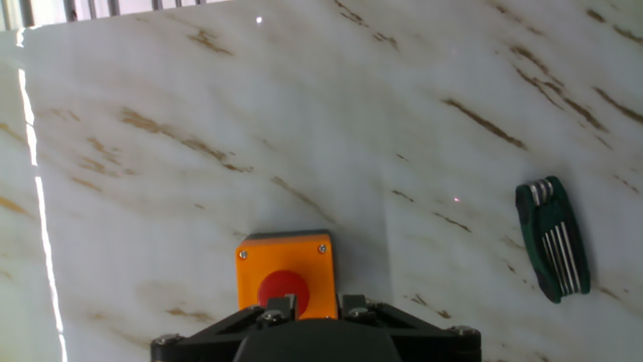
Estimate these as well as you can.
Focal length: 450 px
Question: Using depth, how far is the spot at x=114, y=307 from the spot at x=47, y=26 in millimeters? Roughly is fine.
Answer: Approximately 261mm

Question: Give the 3D distance separating the spot at x=597, y=218 and the spot at x=437, y=191. [millimeters] Roughly is fine.
Answer: Approximately 151mm

Question: At what distance from the camera does the spot at x=437, y=191 appear in millimeters? Roughly is fine.
Answer: Approximately 420mm

Question: Along the viewing direction, how far away is the spot at x=287, y=110 in millimeters? Roughly is fine.
Answer: Approximately 415mm

Question: How far from the camera would you say the spot at x=114, y=307 is in millimeters? Roughly is fine.
Answer: Approximately 420mm

Question: please estimate depth for the spot at x=432, y=188
[millimeters] Roughly is fine.
Answer: Approximately 420mm

Question: So is the spot at x=498, y=132 further from the camera than 260mm, would you say?
Answer: Yes

